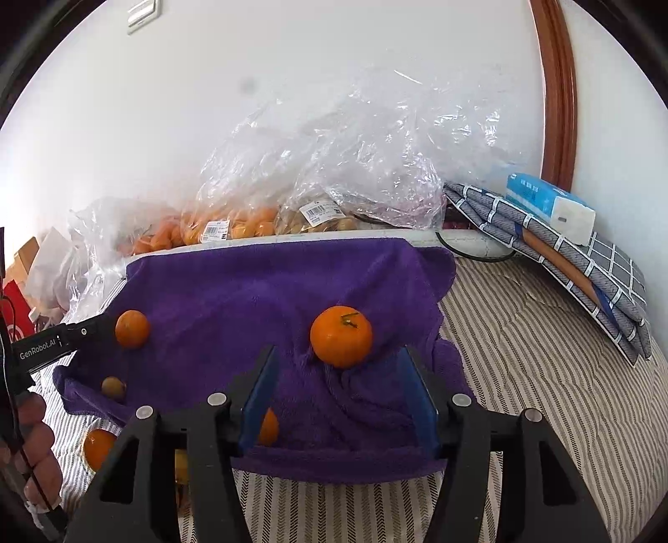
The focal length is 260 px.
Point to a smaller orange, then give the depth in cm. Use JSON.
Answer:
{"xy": [269, 426], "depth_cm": 12.0}

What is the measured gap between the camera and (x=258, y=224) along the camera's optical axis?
33.6 centimetres

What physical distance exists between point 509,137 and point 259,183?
1.527ft

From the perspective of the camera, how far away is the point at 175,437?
0.192 feet

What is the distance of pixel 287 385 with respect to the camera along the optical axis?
168 millimetres

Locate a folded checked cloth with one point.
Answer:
(564, 259)

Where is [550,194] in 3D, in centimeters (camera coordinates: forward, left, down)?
(22.9, -26.8, -11.4)

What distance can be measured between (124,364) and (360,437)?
0.230 meters

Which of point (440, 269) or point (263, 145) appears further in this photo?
point (263, 145)

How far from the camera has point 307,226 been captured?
31.3 centimetres

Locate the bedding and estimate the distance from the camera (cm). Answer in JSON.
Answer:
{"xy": [543, 376], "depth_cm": 14.9}

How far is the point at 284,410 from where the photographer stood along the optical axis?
152 mm

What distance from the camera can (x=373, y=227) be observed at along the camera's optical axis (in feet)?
1.034

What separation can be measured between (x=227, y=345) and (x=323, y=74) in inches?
15.54

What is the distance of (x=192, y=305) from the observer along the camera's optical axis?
0.242m

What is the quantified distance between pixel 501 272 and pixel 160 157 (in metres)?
0.572

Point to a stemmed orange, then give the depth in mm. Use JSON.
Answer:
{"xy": [341, 336], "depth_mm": 161}

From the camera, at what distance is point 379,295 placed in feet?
0.742

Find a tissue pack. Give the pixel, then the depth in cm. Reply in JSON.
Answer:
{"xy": [551, 207], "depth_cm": 22.8}

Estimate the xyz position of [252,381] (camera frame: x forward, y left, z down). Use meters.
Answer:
(0.084, 0.031, 0.035)

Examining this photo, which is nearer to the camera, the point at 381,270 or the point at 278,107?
the point at 381,270

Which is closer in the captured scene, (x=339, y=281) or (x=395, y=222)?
(x=339, y=281)
